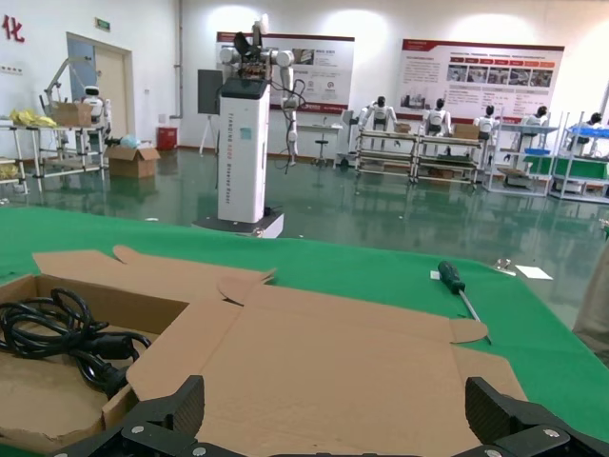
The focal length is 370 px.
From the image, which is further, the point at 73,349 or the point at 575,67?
the point at 575,67

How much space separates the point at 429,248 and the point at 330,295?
9.578 feet

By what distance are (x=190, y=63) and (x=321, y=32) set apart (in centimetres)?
241.4

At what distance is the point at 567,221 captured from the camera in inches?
175.24

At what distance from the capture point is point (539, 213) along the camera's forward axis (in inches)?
184.46

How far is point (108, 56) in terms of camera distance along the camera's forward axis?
5717 millimetres

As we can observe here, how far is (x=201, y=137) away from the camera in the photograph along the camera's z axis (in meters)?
7.00

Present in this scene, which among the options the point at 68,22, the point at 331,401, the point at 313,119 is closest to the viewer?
the point at 331,401

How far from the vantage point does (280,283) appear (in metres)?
0.64

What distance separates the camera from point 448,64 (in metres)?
5.96

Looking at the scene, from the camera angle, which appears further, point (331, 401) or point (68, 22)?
point (68, 22)

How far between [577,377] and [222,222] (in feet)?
7.64

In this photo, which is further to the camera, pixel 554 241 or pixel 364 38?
pixel 364 38

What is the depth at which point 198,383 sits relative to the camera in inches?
5.72

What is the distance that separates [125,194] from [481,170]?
202.30 inches

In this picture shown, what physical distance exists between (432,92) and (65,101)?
5500 mm

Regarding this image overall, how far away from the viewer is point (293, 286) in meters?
0.63

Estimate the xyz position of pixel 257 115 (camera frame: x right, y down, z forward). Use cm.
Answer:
(-31.7, -74.2, 240.3)

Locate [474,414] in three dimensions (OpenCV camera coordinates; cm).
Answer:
(6.5, 7.2, 14.4)

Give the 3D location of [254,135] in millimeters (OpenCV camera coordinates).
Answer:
(-342, -624, 2450)

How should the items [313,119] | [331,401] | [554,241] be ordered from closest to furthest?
[331,401], [554,241], [313,119]

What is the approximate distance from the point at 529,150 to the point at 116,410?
6.43m

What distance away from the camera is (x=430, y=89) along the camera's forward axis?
20.100ft
